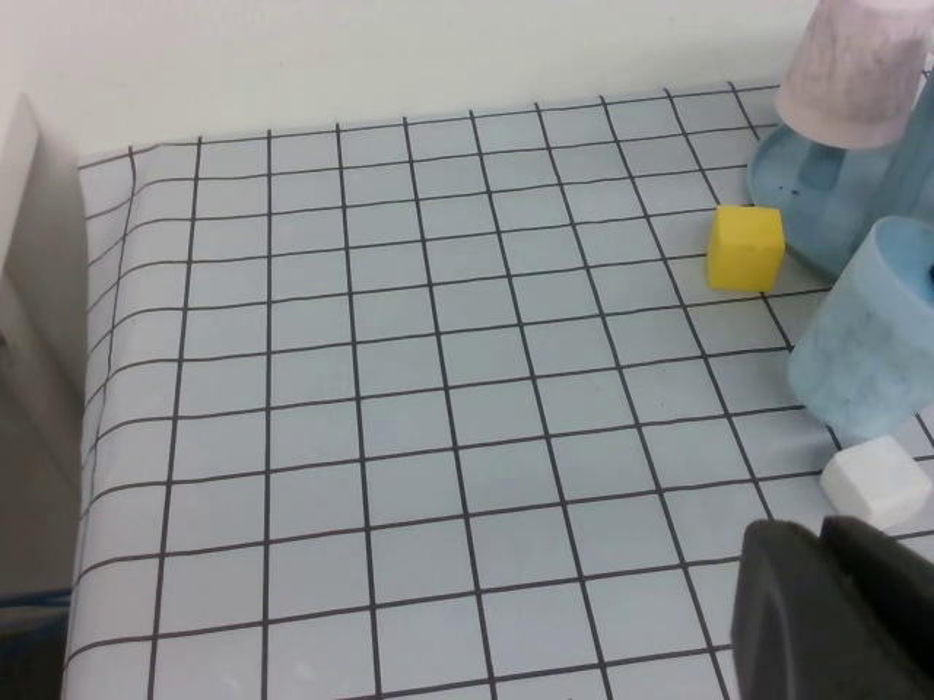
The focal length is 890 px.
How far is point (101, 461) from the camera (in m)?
0.491
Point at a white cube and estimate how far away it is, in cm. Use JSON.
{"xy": [876, 483], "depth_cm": 44.2}
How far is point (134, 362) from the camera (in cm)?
53.3
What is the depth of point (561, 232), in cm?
60.8
